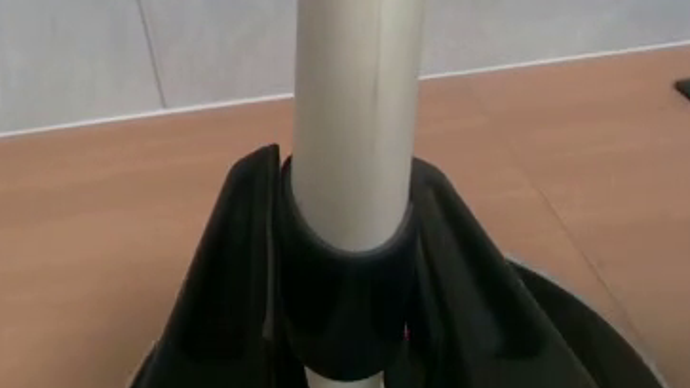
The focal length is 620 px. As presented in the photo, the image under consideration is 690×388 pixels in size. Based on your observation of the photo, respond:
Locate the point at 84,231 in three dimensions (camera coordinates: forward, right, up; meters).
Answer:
(0.489, -0.215, -0.030)

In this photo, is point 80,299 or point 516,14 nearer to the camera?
point 80,299

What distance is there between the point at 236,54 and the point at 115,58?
120mm

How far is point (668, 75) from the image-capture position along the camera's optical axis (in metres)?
0.658

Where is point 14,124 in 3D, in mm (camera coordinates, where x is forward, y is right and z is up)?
(604, -341, 72)

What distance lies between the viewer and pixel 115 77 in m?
0.601

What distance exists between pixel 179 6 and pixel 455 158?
29.3 cm

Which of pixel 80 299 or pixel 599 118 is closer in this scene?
pixel 80 299

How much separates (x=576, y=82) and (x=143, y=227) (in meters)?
0.451

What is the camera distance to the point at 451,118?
1.936 ft

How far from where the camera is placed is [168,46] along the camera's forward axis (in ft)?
1.952

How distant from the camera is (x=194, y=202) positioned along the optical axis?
1.716 ft

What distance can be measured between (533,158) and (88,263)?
14.95 inches

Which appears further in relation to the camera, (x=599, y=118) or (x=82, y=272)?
(x=599, y=118)

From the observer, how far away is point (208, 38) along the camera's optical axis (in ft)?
1.970

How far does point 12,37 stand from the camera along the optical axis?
55.1 centimetres

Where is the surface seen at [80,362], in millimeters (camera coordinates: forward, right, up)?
(392, -176, -112)

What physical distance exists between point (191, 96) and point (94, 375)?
334mm

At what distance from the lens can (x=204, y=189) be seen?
1.761 ft

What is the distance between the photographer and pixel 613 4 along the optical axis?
69.0cm

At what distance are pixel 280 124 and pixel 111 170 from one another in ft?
0.561
